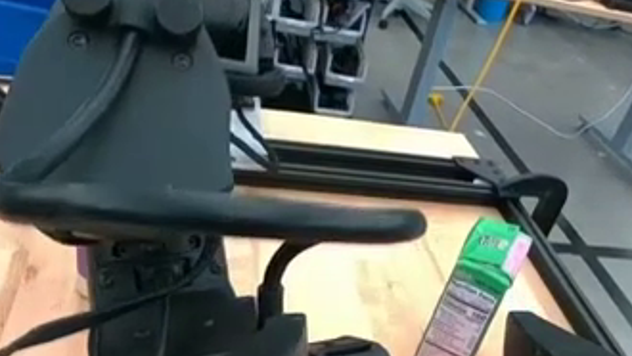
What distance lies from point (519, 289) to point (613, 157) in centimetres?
271.8

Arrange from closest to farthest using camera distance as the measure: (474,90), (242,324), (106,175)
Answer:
(106,175) → (242,324) → (474,90)

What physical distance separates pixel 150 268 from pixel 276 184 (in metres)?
0.44

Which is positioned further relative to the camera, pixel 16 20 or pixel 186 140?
pixel 16 20

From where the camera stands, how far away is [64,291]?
49.0 cm

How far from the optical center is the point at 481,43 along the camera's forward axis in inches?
159.71

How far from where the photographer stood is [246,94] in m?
0.26

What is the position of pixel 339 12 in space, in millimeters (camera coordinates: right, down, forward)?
(86, -570, 2209)

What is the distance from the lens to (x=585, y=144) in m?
3.08

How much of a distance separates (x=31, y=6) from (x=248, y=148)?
187.1cm

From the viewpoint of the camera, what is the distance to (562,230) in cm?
233.4

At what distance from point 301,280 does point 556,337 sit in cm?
47.6

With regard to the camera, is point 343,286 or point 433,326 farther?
point 343,286

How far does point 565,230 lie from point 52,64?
2408 mm

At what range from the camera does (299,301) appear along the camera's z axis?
0.53 m

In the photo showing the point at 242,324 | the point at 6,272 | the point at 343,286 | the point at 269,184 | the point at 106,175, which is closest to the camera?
the point at 106,175

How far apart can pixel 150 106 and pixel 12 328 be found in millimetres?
344

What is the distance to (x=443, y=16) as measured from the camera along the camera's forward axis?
8.189 ft

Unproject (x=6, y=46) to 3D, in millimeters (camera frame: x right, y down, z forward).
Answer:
(-1088, -457, 2280)

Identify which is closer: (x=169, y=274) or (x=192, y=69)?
(x=192, y=69)

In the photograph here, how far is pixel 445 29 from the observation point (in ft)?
8.29

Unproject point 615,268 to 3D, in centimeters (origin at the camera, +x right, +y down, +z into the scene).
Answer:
(109.3, 33.1, 218.8)

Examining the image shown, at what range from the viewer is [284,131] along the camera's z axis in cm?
76.4
